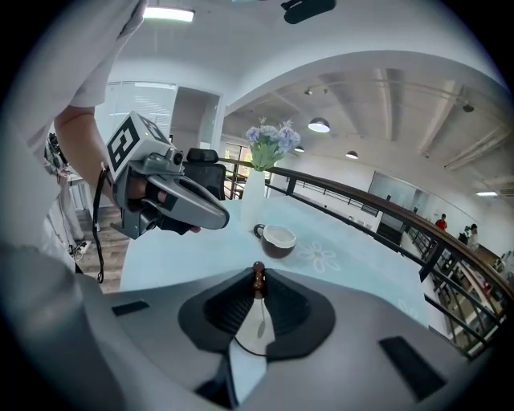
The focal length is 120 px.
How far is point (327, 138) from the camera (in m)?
4.410
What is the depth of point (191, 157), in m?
1.175
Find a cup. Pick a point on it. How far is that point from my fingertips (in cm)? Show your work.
Where the fingertips would meet: pixel (251, 261), depth ≈ 10.7 cm
Cup: pixel (277, 240), depth ≈ 31.1 cm
Ahead = object depth - fingertip depth = 31.1 - 10.7 = 20.4 cm
Right of the fingertips ≈ 5.6 cm
Down from the fingertips ≈ 4.1 cm
Total distance = √(ahead² + right² + down²) = √(20.4² + 5.6² + 4.1²) = 21.5 cm
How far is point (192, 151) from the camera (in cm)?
117.7
